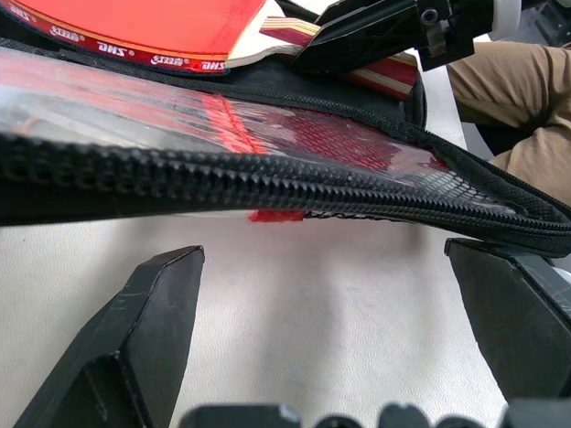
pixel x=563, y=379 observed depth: 6.0 centimeters
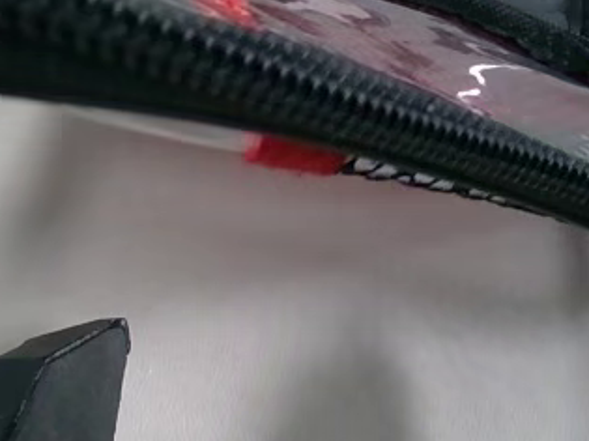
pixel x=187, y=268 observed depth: 14.5 centimeters
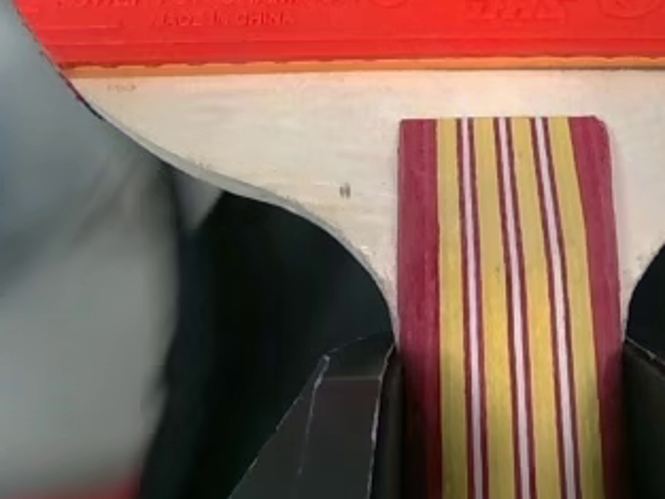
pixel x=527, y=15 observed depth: 10.3 centimeters
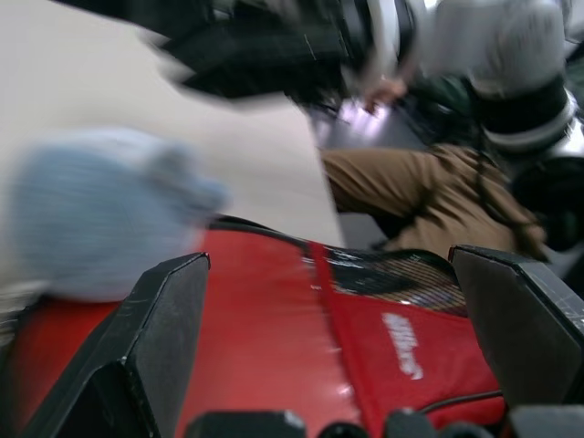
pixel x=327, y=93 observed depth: 18.0 centimeters
